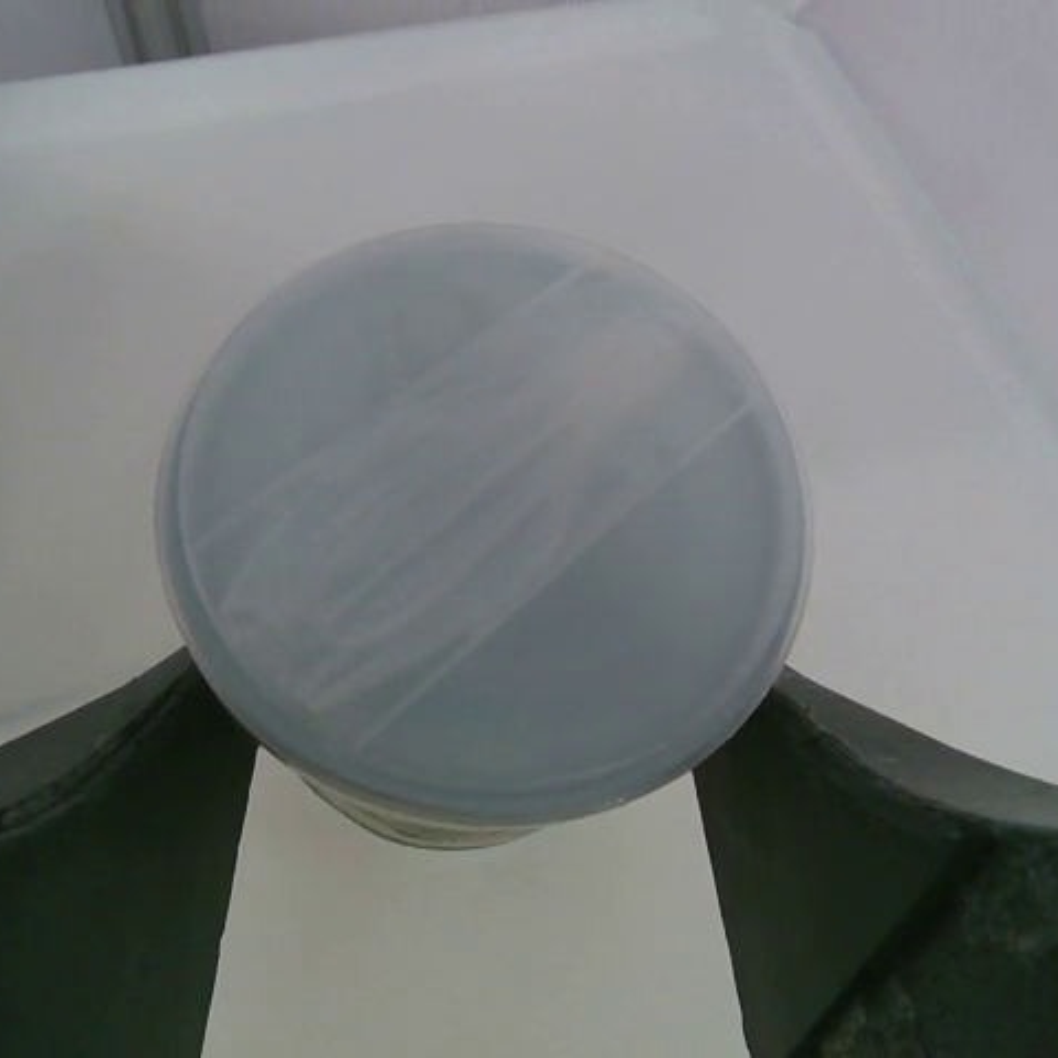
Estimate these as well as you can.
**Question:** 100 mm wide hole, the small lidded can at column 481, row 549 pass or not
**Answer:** Yep.

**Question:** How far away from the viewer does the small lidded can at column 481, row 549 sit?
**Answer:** Approximately 90 mm.

